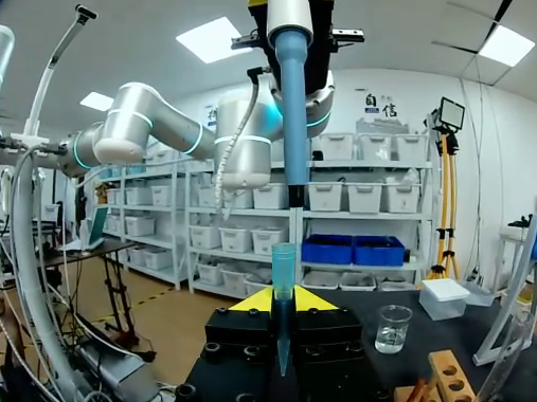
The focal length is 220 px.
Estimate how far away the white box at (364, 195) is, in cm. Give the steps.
True size ≈ 22.2 cm
Opposite edges: (364, 183), (364, 212)
Apparent size = 212 - 183 = 29 px
Distance = focal length · true size / apparent size = 220 · 22.2 / 29 = 168.4 cm
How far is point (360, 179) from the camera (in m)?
2.095
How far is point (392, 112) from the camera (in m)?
2.099
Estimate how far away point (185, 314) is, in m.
1.727
